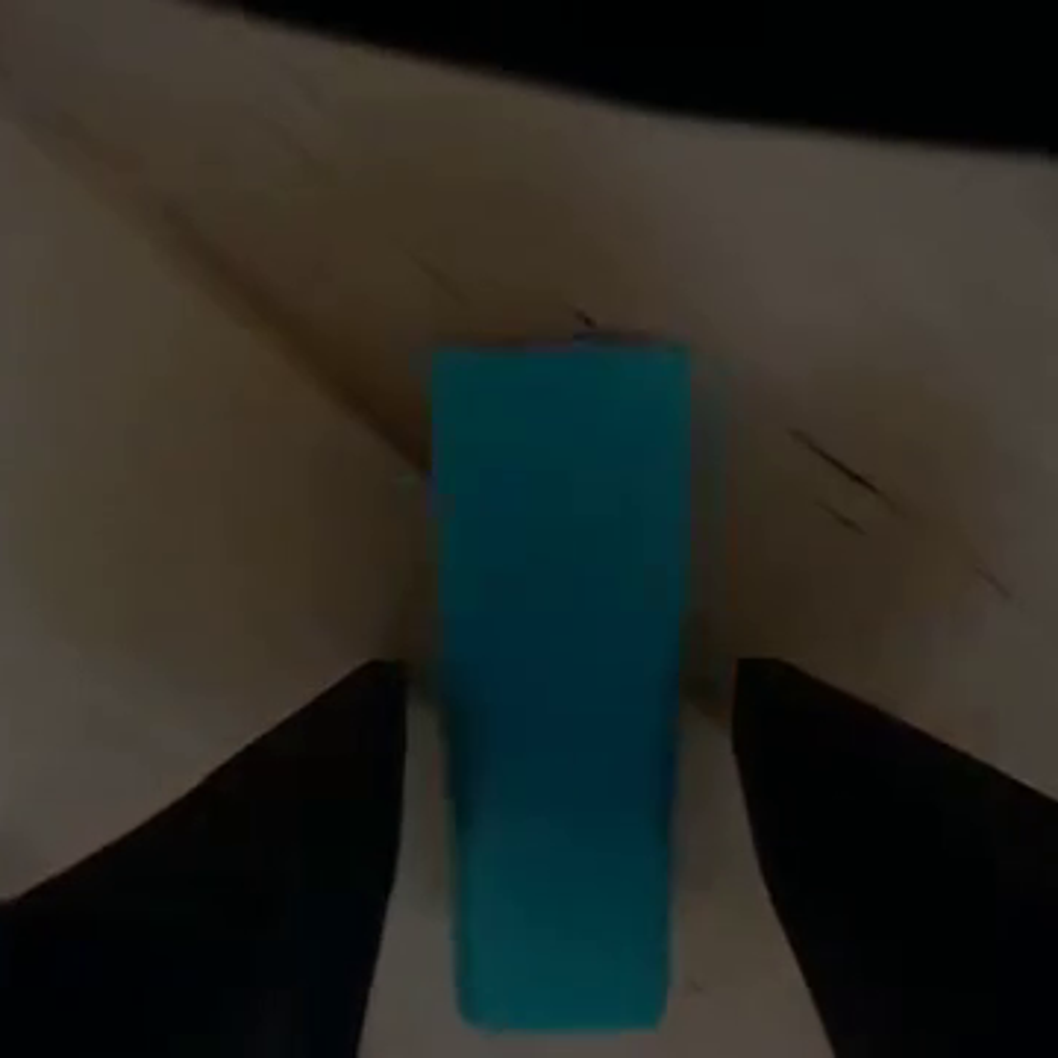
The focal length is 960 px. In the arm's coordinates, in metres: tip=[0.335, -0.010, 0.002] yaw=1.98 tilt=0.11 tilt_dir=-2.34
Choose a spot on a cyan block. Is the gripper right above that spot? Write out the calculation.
Cyan block: pixel (556, 677)
Going straight down, the gripper lands at: (573, 703)
Gap right in the image ≈ -0.003 m
Gap up in the image ≈ 0.009 m
Image right, in the arm's axes = (cos(yaw), sin(yaw)) = (cos(1.98), sin(1.98)) = (-0.398, 0.917)
Image up, in the arm's axes = (-sin(yaw), cos(yaw)) = (-0.917, -0.398)
Move = gap right × image right + gap up × image up = -0.003 × (-0.398, 0.917) + 0.009 × (-0.917, -0.398) = (-0.007, -0.006) m
Goal = tip + move = (0.335, -0.010) + (-0.007, -0.006) = (0.328, -0.016) m
Distance to move = √((-0.007)² + (-0.006)²) = 0.009 m
Lined up (within 0.02 m)? 0.009 < 0.02, so yes
